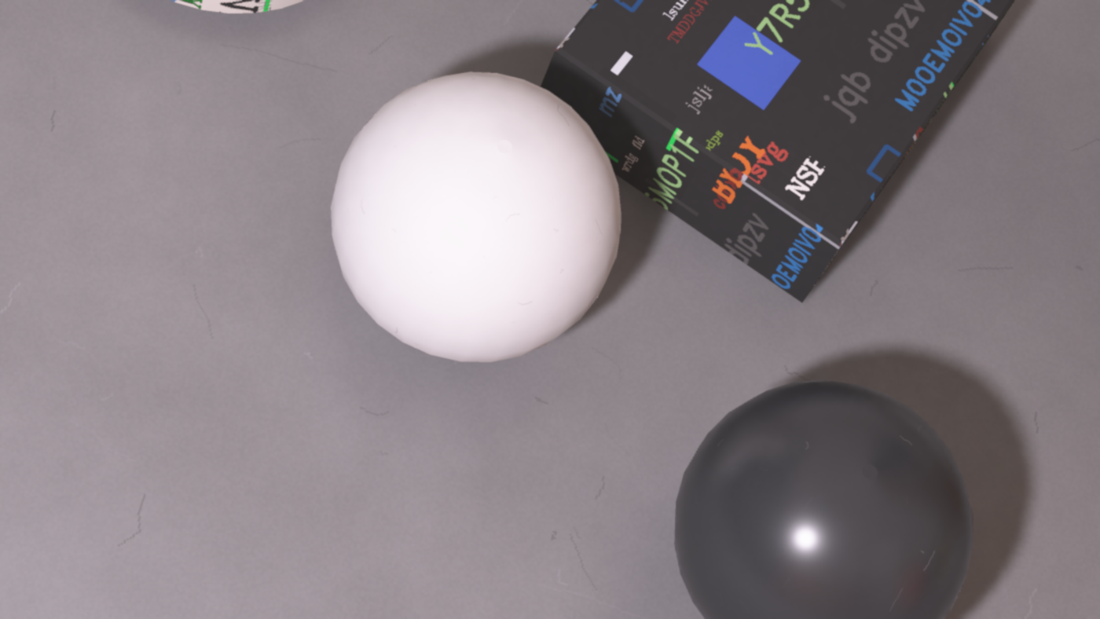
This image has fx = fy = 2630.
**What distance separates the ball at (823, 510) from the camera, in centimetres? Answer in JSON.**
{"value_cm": 47.3}

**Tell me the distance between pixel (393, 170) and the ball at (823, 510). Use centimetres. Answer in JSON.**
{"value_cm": 10.2}

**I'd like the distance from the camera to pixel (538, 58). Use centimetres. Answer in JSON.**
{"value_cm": 56.8}

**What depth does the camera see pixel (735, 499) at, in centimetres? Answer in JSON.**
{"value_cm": 48.0}

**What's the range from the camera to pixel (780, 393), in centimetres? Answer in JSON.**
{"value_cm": 49.3}

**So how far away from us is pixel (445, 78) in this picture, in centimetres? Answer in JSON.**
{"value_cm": 50.6}

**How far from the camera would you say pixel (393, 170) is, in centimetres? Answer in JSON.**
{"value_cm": 49.2}

